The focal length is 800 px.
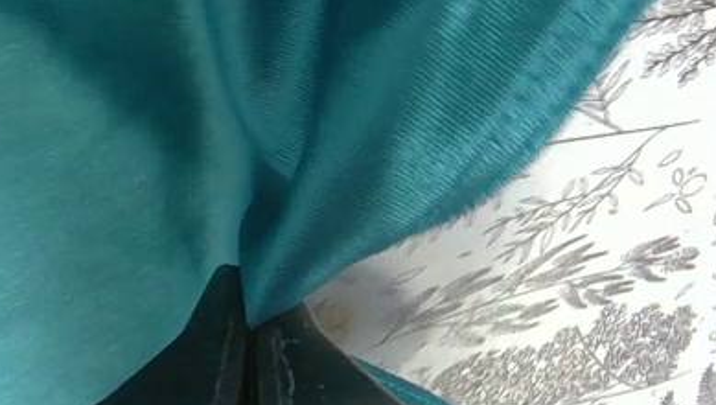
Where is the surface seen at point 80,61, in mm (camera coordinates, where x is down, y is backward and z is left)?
(-25, -135, 49)

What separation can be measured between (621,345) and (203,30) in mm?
195

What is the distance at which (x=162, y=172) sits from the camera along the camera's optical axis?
155 mm

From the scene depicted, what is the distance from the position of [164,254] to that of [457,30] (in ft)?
0.269

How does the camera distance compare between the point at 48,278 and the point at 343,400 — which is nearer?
the point at 343,400

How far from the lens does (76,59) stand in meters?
0.135

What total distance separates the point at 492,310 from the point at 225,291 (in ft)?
0.405

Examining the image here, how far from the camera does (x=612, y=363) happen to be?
28.3 centimetres

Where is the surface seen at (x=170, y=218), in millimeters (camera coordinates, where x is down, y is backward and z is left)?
(3, -162, 39)

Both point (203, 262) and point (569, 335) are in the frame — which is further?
point (569, 335)

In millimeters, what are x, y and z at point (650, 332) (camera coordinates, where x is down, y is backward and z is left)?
(43, -279, -96)

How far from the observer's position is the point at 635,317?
10.56 inches

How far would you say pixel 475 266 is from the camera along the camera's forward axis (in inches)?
8.44

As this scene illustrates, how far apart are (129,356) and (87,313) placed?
1.7 cm

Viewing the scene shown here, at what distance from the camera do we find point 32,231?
15.5cm

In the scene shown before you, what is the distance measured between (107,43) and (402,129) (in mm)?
54

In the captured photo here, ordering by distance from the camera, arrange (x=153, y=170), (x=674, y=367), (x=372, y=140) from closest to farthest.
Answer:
(x=372, y=140) → (x=153, y=170) → (x=674, y=367)

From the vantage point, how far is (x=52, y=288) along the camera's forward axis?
16.5cm

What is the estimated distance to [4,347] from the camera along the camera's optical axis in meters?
0.169

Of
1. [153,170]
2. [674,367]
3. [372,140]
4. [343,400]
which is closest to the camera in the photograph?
[343,400]

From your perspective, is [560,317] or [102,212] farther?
[560,317]

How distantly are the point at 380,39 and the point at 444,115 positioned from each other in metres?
0.017

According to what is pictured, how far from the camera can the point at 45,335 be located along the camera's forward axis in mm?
172
